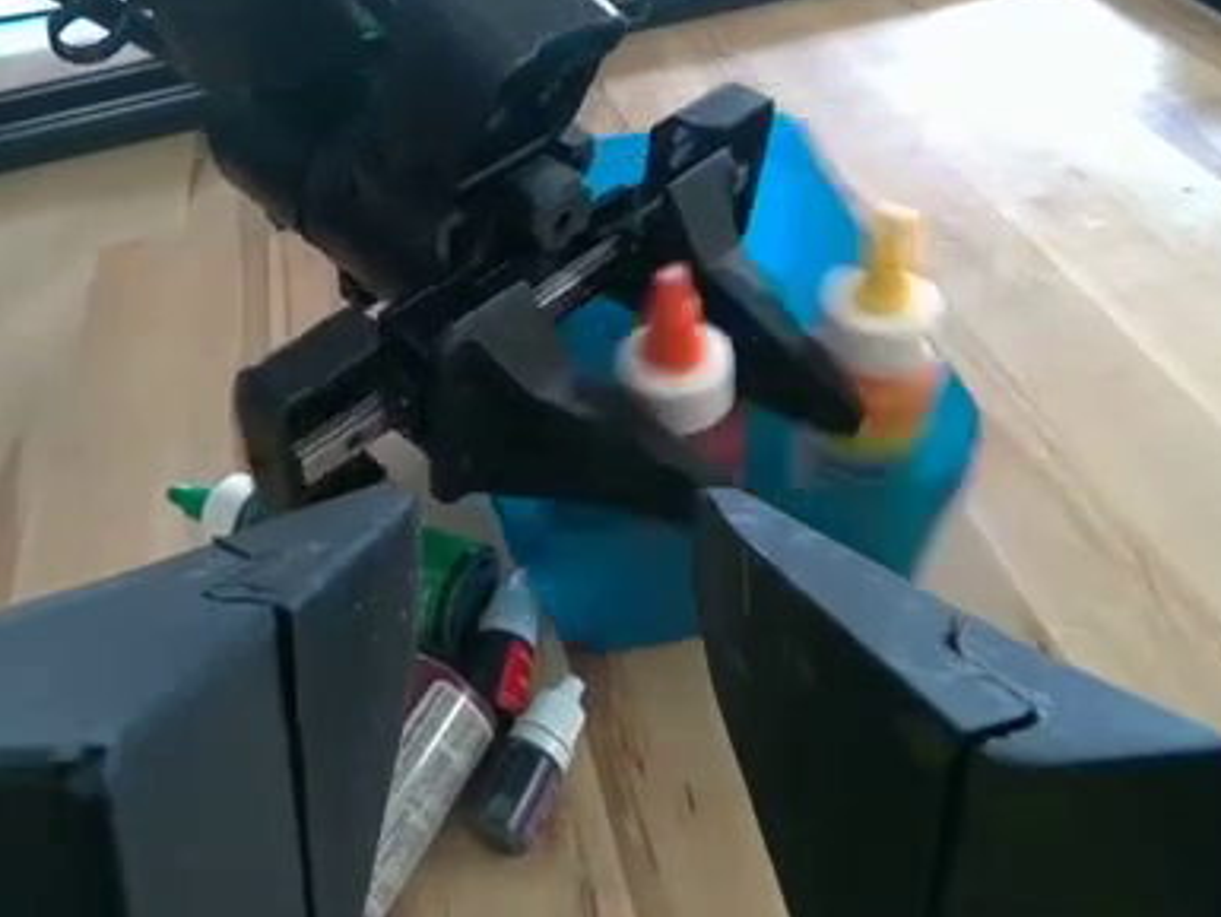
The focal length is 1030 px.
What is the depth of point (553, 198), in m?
0.26
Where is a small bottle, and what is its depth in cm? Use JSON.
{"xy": [521, 788], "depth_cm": 25.3}
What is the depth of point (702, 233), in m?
0.27
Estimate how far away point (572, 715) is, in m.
0.27
